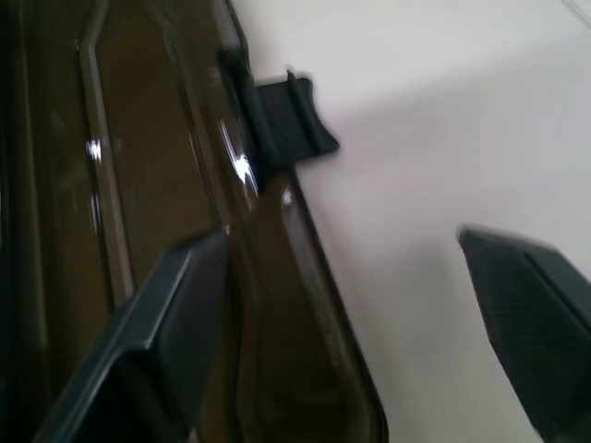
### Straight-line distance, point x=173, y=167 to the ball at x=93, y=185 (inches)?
I can't find the ball in this picture.

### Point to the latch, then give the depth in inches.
x=291, y=115, 4.9 inches

